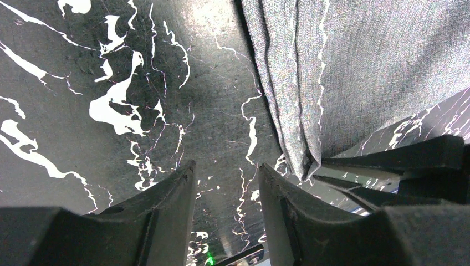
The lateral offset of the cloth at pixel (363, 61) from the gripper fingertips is 10.9 cm to the right.
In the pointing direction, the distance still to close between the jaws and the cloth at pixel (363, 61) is 8.7 cm.
